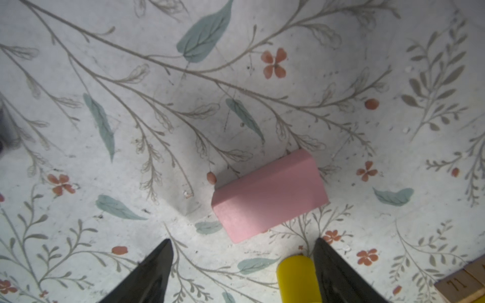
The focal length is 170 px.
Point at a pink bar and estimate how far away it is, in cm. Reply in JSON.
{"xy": [282, 191], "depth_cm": 9.2}
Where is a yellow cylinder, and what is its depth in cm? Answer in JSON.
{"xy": [295, 270], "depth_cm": 11.6}
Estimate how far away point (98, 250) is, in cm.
11.9
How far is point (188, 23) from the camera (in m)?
0.080
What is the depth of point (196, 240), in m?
0.119
